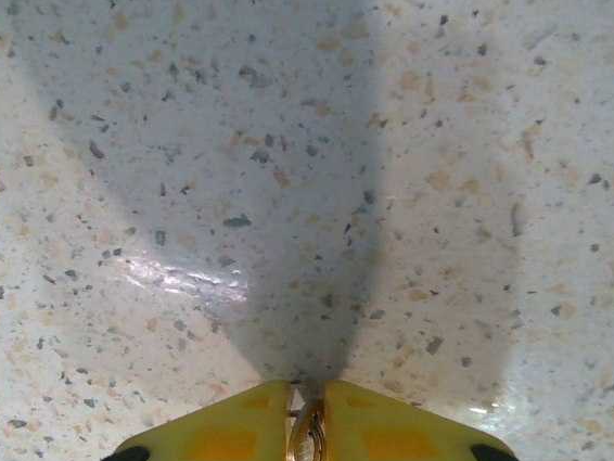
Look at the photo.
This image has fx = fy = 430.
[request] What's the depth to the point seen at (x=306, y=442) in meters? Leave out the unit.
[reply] 0.093
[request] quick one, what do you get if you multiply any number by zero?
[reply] Multiplying any number by zero gives zero.
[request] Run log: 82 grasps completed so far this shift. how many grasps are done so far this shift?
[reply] 82 grasps have been completed so far this shift.
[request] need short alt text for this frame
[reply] Yellow and orange gripper jaws over a glossy speckled surface with a shadow across it.
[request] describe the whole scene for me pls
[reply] The camera looks at a pale, glossy surface covered in tan and grey specks. A dark shadow spreads up from the gripper, and there are a few bright reflections. Yellow jaws with orange patches show at the bottom edge, with a bit of shiny metal between them.
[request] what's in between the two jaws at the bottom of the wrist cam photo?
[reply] Something shiny and metallic
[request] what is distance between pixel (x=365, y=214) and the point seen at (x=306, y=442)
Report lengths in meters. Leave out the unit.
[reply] 0.052
